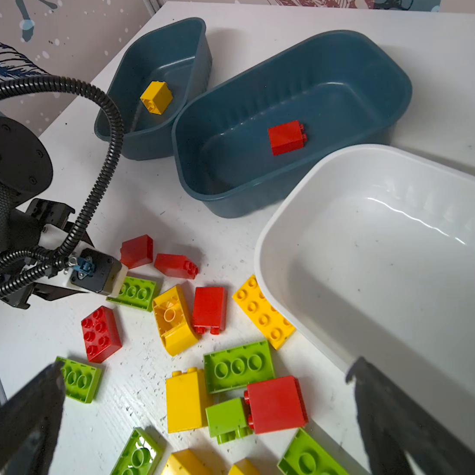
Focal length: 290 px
Seen from the camera, does reaching the red plastic brick at column 103, row 342 from its left put the hand between the yellow curved plastic brick at column 178, row 337 and the red plastic brick at column 103, row 342? Answer: no
Measuring the yellow lego at column 276, row 328's sideways offset from the gripper along the camera's right-to-left axis, is it negative or positive? Answer: negative
If an outpainting tool extended the scene outward past the yellow lego at column 276, row 328, away from the red plastic brick at column 103, row 342, which border would grow, left or right? Answer: right
